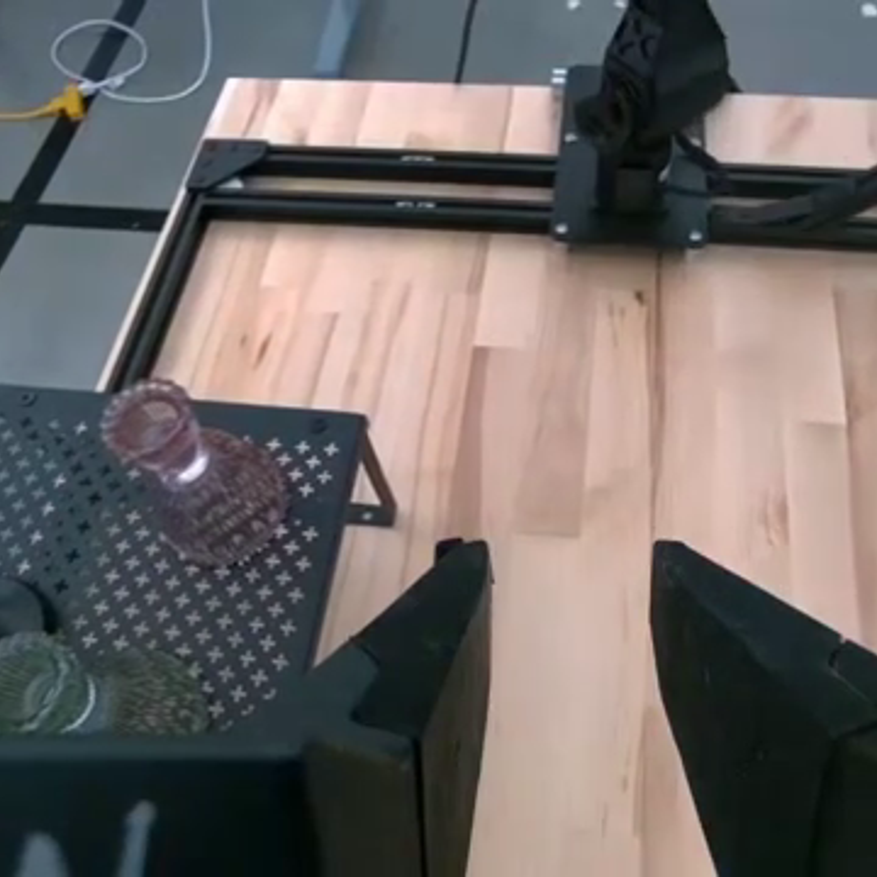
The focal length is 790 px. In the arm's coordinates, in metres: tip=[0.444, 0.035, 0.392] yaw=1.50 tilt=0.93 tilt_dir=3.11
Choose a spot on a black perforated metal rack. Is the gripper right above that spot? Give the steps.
Black perforated metal rack: at (45, 520)
Where the gripper would land: (561, 867)
Offset right in the image: about -0.264 m
Offset up in the image: about 0.147 m
Image right, in the arm's axes = (cos(yaw), sin(yaw)) = (cos(1.50), sin(1.50)) = (0.071, 0.997)
Image up, in the arm's axes = (-sin(yaw), cos(yaw)) = (-0.997, 0.071)
Move = offset right * image right + offset up * image up = -0.264 * (0.071, 0.997) + 0.147 * (-0.997, 0.071) = (-0.165, -0.253) m
Target = tip + move = (0.444, 0.035) + (-0.165, -0.253) = (0.279, -0.218) m
Distance to move = sqrt((-0.165)^2 + (-0.253)^2) = 0.302 m
Lined up (within 0.02 m)? 0.302 >= 0.02, so no
